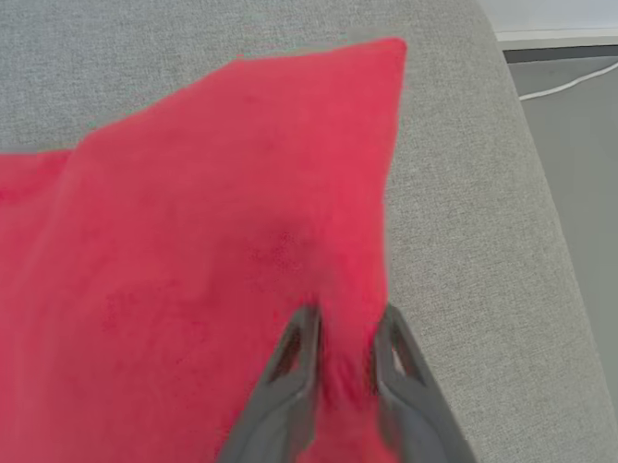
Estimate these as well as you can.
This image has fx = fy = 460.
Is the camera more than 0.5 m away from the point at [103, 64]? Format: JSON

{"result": false}

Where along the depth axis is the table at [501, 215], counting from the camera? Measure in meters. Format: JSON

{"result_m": 0.28}

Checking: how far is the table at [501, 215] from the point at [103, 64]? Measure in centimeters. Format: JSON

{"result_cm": 24}

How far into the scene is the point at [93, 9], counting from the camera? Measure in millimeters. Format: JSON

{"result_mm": 270}

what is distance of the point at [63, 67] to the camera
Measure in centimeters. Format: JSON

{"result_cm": 25}

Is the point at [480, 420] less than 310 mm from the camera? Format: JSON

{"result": true}

